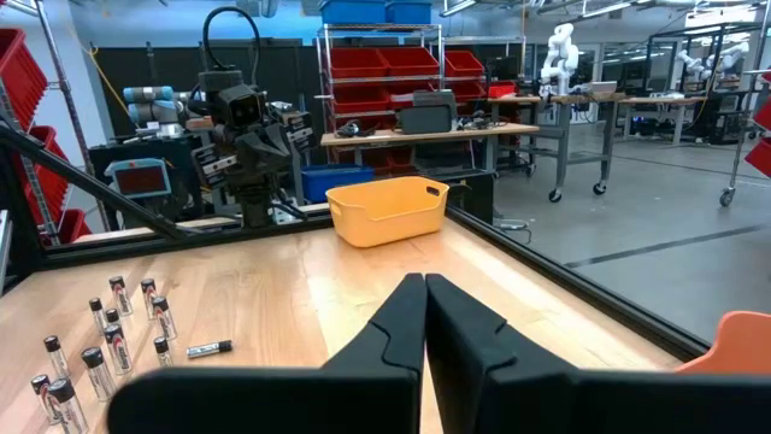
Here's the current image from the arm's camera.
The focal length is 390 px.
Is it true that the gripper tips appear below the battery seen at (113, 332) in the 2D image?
No.
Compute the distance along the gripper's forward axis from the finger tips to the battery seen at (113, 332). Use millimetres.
208 millimetres.
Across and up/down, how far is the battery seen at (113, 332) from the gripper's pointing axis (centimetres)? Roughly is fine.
Go 27 centimetres to the left and 17 centimetres down.
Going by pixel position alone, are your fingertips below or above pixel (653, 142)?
The fingertips appear below pixel (653, 142) in the picture.
